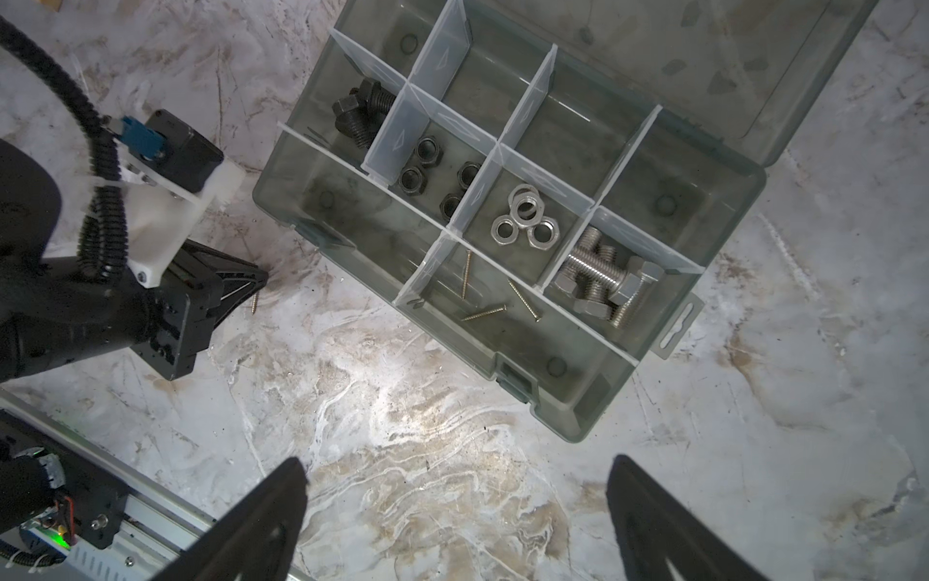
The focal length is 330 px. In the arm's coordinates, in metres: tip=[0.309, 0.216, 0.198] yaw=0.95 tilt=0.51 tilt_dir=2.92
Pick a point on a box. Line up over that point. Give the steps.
Box: at (593, 402)
Going straight down, the gripper lands at: (498, 360)
Offset right in the image ≈ 0.065 m
Offset up in the image ≈ -0.024 m
Image right, in the arm's axes = (cos(yaw), sin(yaw)) = (cos(0.95), sin(0.95)) = (0.582, 0.813)
Image up, in the arm's axes = (-sin(yaw), cos(yaw)) = (-0.813, 0.582)
Move = offset right × image right + offset up × image up = 0.065 × (0.582, 0.813) + (-0.024) × (-0.813, 0.582) = (0.057, 0.039) m
Goal = tip + move = (0.309, 0.216) + (0.057, 0.039) = (0.366, 0.255) m
Length of the move = √(0.057² + 0.039²) = 0.069 m
Lined up before moving (within 0.02 m)? 0.069 ≥ 0.02, so no
